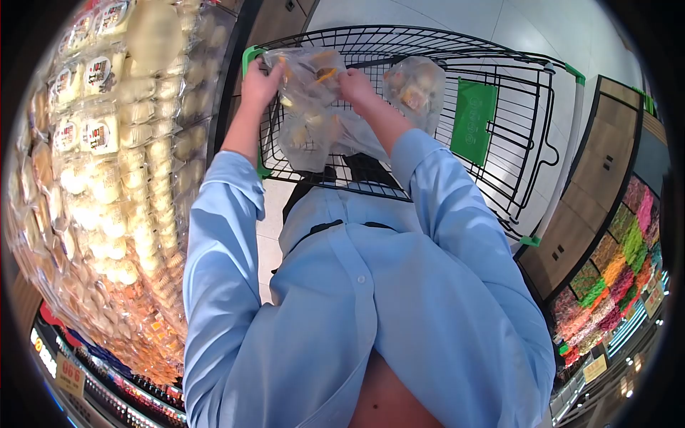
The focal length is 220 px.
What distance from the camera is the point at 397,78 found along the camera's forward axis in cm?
61.5

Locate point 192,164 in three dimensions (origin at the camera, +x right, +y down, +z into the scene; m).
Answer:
(-0.423, -0.164, 0.510)

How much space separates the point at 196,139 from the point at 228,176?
352 millimetres

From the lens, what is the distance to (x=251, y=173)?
0.306 m

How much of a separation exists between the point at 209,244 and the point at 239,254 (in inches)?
1.62

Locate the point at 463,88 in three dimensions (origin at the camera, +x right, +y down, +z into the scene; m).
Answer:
(0.397, -0.434, 0.534)

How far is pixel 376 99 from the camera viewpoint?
35.7cm

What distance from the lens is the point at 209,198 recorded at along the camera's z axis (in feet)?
0.856

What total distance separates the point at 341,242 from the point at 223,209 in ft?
0.536

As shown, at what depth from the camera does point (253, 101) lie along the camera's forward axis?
0.331 m

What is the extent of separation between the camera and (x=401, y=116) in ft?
1.152

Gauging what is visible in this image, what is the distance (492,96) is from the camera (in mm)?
444

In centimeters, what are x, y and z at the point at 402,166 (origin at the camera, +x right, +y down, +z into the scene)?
(9.8, -8.7, 32.9)

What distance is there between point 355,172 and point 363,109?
831 millimetres

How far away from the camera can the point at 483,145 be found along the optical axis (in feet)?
1.769

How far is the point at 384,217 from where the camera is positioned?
1.329ft
